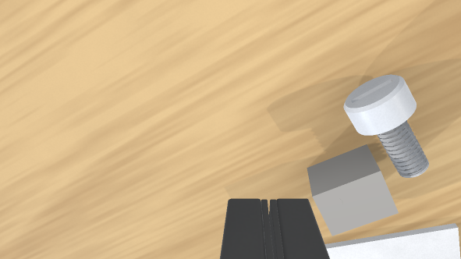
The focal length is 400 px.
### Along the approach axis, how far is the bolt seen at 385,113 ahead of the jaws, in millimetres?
That'd be 71 mm.

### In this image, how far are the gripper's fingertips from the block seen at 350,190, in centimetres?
It's 9.5 cm.

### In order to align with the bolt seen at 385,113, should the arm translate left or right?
My answer: right.

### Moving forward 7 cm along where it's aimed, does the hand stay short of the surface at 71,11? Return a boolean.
true

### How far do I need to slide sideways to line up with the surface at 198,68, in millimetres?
It's 28 mm to the left.

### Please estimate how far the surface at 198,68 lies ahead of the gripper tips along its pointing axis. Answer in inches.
Around 4.3 in forward.

